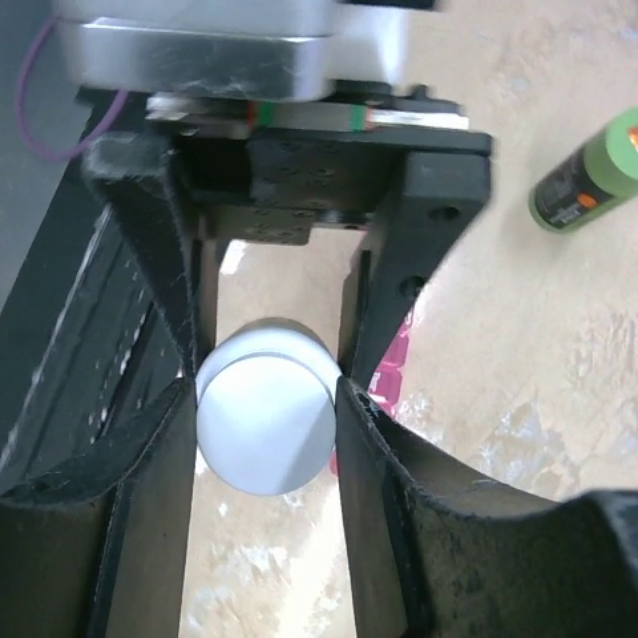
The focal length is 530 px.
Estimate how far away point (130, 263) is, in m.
0.422
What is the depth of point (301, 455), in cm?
14.9
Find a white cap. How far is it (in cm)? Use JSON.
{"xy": [266, 384], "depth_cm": 14.6}
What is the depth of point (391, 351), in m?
0.387
